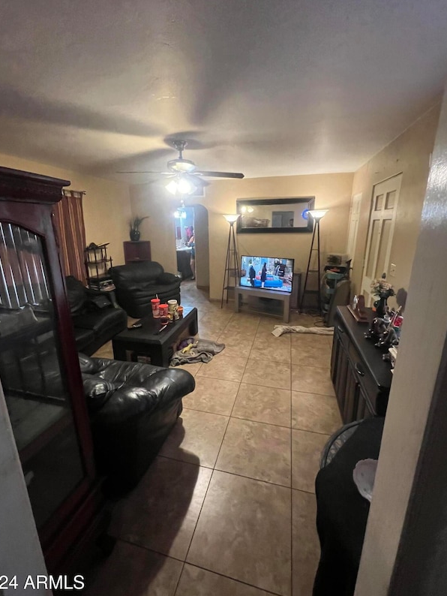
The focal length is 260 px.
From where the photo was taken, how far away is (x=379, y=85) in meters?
1.55

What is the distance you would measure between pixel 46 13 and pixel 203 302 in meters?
4.65

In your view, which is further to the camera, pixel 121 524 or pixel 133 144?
pixel 133 144

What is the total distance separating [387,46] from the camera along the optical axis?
120cm

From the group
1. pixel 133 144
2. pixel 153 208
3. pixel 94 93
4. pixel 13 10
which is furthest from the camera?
pixel 153 208

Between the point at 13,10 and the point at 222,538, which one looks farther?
the point at 222,538

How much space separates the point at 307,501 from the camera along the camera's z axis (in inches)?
64.5

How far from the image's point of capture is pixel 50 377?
1.06m

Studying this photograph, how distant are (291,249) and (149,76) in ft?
12.6

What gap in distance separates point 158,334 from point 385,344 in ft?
6.91

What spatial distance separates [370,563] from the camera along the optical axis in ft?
1.98

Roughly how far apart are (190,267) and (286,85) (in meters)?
6.58

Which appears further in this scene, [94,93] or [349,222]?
[349,222]

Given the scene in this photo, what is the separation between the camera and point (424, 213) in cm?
48

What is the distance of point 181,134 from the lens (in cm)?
236

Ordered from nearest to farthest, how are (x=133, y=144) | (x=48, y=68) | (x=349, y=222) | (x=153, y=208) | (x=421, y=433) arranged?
(x=421, y=433)
(x=48, y=68)
(x=133, y=144)
(x=349, y=222)
(x=153, y=208)

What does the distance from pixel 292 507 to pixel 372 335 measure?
1211mm

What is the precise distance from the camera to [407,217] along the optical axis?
2255mm

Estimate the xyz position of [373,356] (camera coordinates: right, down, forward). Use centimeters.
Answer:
(94, 37, 165)

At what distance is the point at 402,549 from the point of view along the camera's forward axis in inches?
19.1

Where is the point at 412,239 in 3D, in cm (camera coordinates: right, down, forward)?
(153, -48, 213)

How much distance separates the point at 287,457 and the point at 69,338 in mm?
1721

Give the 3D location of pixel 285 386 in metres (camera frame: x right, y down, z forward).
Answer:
(0.64, 0.92, 2.72)
